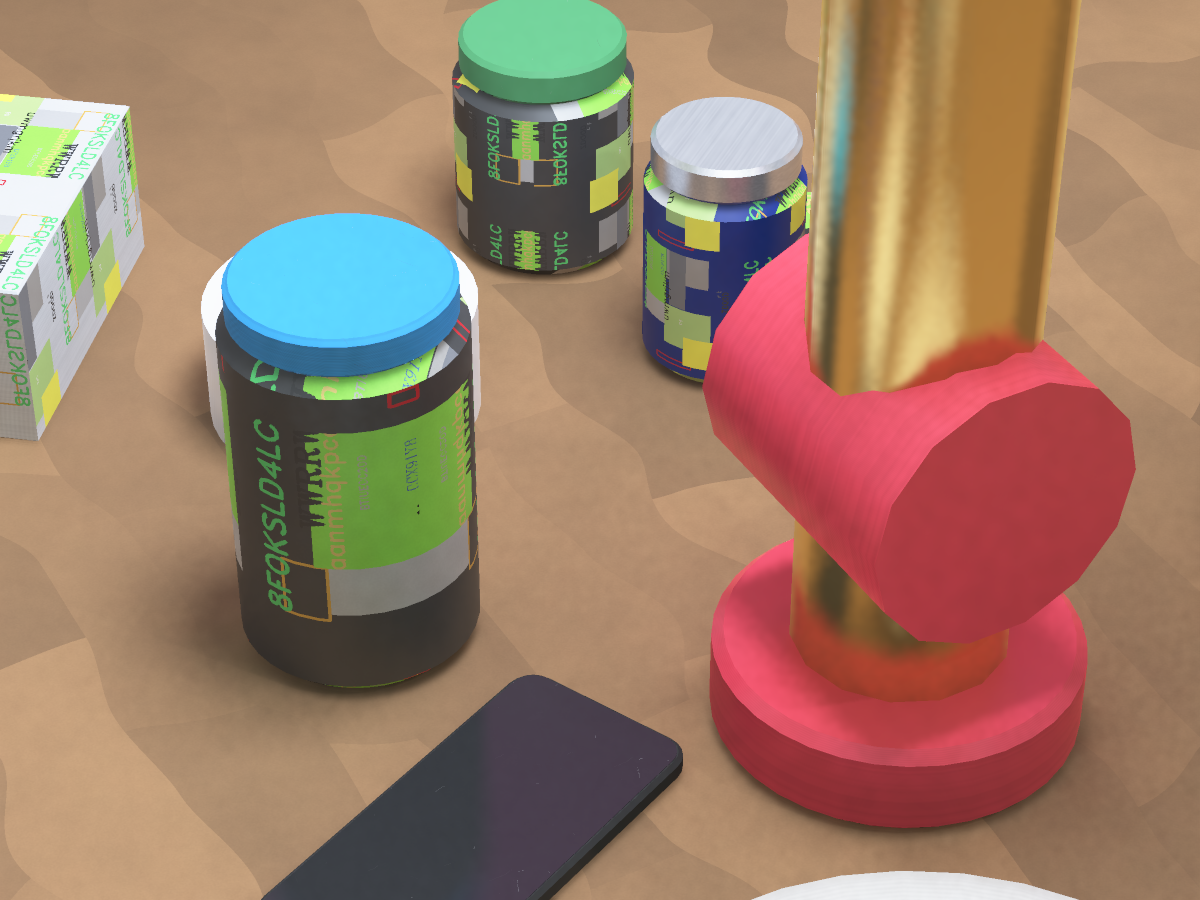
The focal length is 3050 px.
Operator: How far is the jar at [543, 134] located from pixel [430, 357]?
Robot: 24.9 cm.
Operator: How far is pixel [636, 502] located from pixel [364, 610]?
Robot: 14.9 cm.
Operator: How far is pixel [1050, 778] located from pixel [994, 469]?
Robot: 14.0 cm.
Operator: How far is pixel [873, 482] located from pixel [1191, 727]?
Robot: 19.0 cm.
Operator: Judging by depth only, is pixel [430, 357] nearer to the viewer than the jar at [543, 134]? Reply YES or NO.
Robot: YES.
Operator: Which lies at a shorter distance from the camera: pixel [873, 482] or pixel [636, 502]?
Robot: Pixel [873, 482].
Operator: What is the depth value of pixel [364, 610]?
Robot: 102.7 cm.
Operator: I'd like the distance from the camera to pixel [994, 469].
Robot: 92.3 cm.
